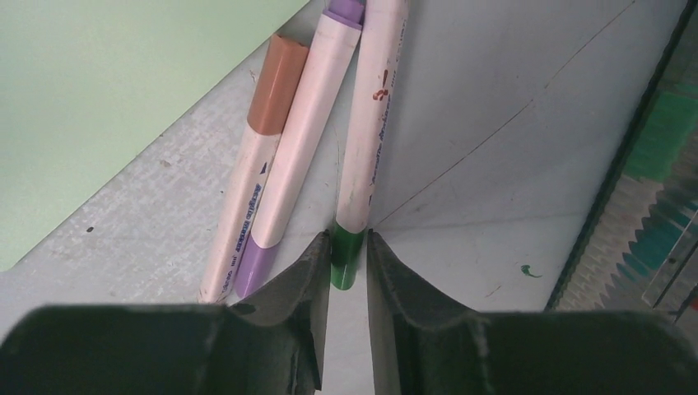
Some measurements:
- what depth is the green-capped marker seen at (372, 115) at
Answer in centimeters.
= 11
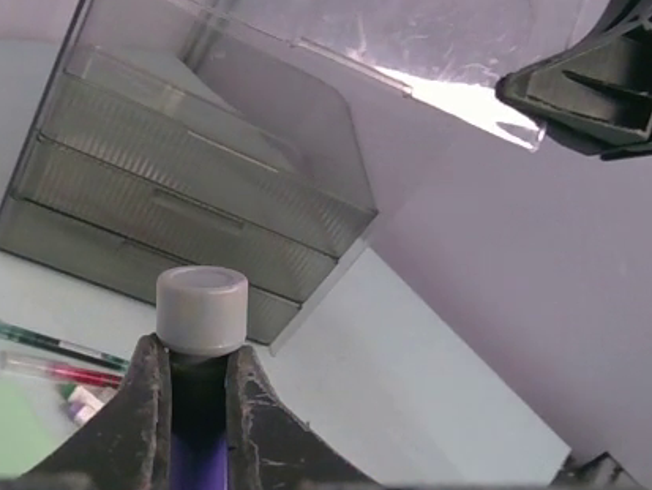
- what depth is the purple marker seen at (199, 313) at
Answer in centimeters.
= 13
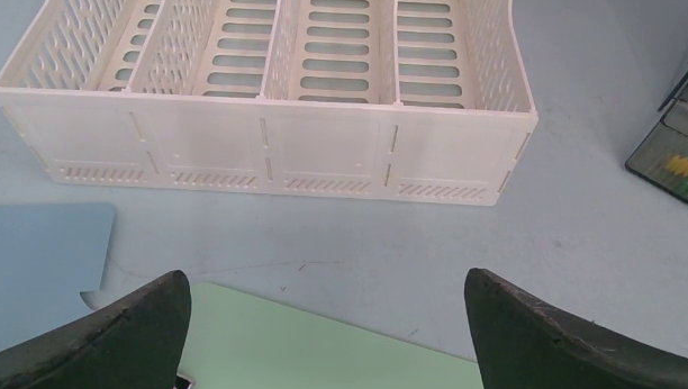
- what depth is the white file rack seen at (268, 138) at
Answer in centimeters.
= 30
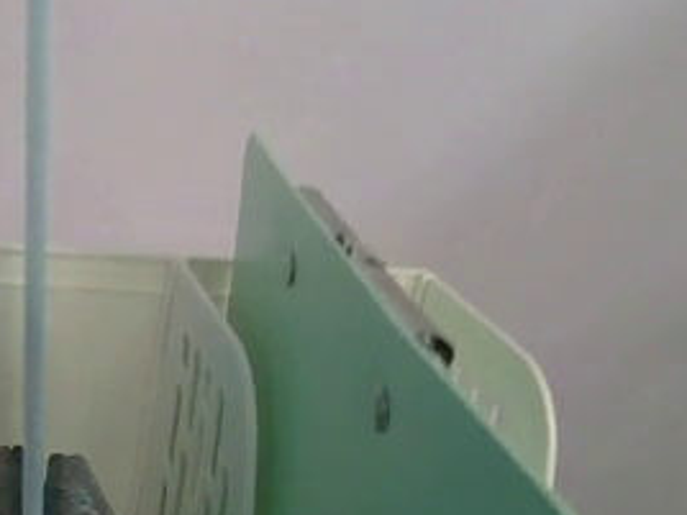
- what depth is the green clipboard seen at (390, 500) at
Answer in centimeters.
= 19
